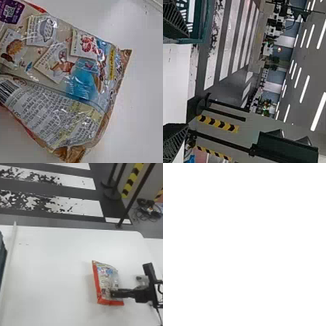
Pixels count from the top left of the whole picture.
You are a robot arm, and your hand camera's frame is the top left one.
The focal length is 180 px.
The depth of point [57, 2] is 0.337 m.
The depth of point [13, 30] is 0.174 m.
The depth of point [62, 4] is 0.345 m.
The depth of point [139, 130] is 0.294 m.
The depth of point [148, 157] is 0.277 m.
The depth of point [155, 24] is 0.534 m.
